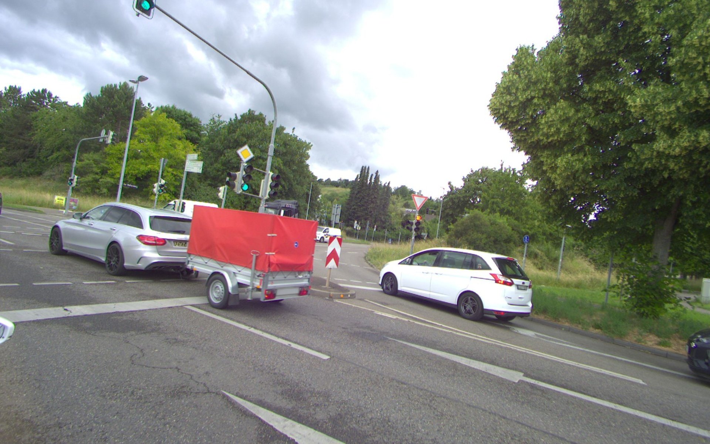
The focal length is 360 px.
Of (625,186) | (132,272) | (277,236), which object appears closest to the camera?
(277,236)

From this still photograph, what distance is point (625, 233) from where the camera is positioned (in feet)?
36.6

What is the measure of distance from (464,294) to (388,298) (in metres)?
2.10

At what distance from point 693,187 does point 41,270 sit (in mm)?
13638

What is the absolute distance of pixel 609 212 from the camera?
10.3 metres

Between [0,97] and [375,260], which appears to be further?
[0,97]

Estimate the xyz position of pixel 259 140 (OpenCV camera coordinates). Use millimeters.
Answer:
(-14687, -13387, 55442)

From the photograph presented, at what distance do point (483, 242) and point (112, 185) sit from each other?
142 feet

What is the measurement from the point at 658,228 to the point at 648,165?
3.22m

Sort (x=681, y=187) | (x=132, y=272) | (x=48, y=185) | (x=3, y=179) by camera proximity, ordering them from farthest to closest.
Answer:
(x=3, y=179) > (x=48, y=185) > (x=681, y=187) > (x=132, y=272)

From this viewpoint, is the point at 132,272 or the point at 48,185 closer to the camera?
the point at 132,272

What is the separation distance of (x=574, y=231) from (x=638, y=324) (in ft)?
10.9

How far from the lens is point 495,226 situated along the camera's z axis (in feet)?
87.1

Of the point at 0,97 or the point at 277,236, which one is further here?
the point at 0,97

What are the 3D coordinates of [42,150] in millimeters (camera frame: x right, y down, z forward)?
(-48863, -12171, 56774)

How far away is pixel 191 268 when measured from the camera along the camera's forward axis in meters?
7.36

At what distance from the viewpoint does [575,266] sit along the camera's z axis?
91.2 ft

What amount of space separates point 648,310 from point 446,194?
35828mm

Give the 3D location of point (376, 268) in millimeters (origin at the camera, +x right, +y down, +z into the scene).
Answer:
(1101, 1970, 20626)

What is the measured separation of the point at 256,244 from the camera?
581 centimetres

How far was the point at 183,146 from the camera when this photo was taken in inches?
1976

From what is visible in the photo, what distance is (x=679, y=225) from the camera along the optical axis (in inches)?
409

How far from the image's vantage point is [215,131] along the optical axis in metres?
61.7
